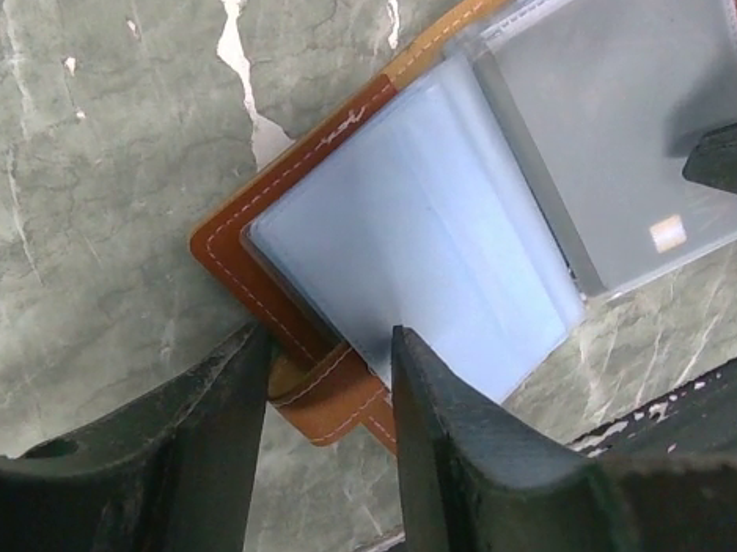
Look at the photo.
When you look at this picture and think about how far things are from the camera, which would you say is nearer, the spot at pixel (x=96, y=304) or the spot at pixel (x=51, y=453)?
the spot at pixel (x=51, y=453)
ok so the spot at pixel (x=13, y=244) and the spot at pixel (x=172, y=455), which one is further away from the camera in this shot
the spot at pixel (x=13, y=244)
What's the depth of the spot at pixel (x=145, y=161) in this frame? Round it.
12 cm
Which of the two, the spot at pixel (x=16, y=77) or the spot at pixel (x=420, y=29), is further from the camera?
the spot at pixel (x=420, y=29)
